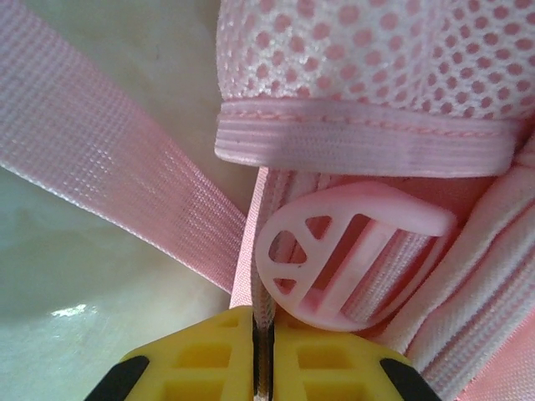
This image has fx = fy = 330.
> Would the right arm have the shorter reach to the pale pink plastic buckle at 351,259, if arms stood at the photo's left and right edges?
yes
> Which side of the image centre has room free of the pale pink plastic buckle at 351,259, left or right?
left
